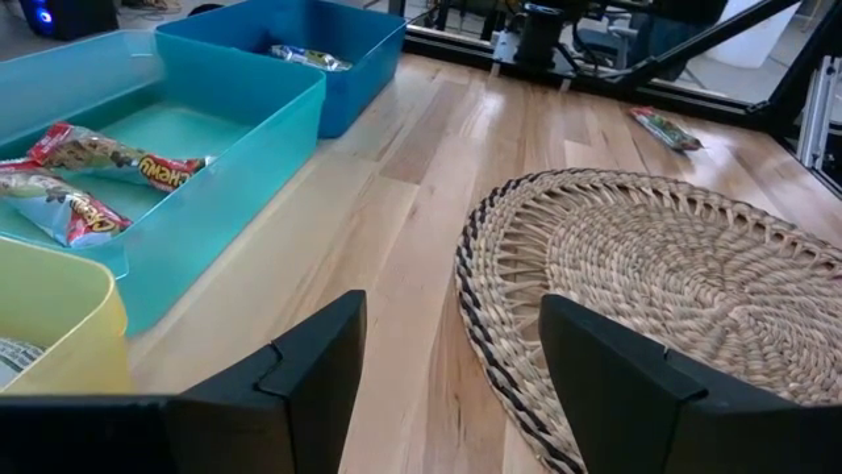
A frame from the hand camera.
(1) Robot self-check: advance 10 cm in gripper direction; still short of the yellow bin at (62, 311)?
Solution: No.
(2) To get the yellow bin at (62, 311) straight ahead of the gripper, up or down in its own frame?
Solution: Down.
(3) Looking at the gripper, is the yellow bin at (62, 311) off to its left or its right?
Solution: Left.
